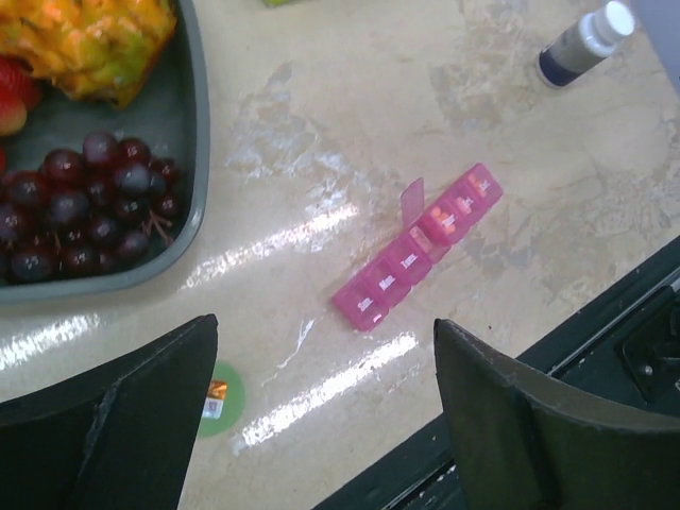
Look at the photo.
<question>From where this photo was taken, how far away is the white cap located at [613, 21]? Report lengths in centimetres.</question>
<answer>40.7</answer>
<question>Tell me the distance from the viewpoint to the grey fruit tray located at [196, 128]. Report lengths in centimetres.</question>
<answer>27.0</answer>
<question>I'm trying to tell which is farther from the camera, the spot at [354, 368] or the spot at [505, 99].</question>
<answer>spot at [505, 99]</answer>
